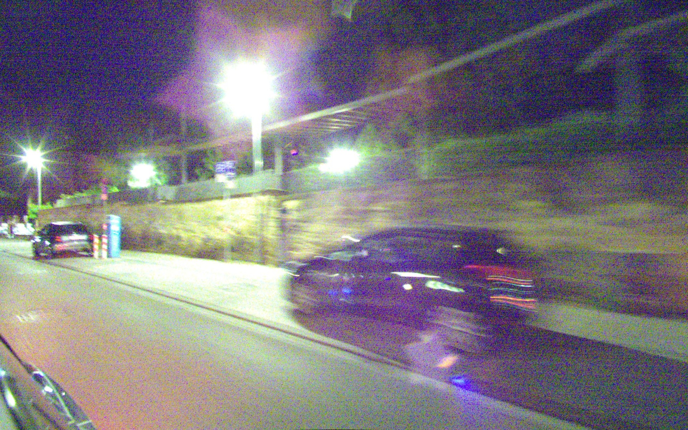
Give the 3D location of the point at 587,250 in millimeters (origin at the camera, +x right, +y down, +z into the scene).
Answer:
(4524, 654, 6514)

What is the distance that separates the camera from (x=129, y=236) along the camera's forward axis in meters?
18.7

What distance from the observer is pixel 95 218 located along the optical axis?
21.4 meters

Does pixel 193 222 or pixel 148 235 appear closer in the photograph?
pixel 193 222

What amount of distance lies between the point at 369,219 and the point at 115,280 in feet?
23.5

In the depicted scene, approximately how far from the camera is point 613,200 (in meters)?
6.39

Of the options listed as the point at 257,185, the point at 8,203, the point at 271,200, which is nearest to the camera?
the point at 271,200

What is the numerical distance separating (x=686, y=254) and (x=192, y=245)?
49.9 ft

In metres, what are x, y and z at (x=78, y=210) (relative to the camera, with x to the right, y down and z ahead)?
(-16.59, -0.18, 22.77)

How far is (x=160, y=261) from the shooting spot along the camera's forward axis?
1431cm

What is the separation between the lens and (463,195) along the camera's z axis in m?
8.14

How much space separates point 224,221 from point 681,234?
42.9 ft

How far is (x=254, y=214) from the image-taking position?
13054mm

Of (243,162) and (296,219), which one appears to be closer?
(296,219)

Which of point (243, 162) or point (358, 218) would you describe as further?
point (243, 162)

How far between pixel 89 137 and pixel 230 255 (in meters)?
38.1

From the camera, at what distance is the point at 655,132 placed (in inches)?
323

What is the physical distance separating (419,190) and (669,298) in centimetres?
495

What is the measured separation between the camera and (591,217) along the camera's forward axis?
656cm

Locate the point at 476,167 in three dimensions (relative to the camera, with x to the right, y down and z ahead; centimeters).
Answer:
(365, -119, 946)

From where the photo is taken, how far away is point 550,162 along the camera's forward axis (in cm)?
710

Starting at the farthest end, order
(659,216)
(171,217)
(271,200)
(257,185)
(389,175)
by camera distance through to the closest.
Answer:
(171,217) → (257,185) → (271,200) → (389,175) → (659,216)

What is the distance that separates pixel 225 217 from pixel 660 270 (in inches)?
507
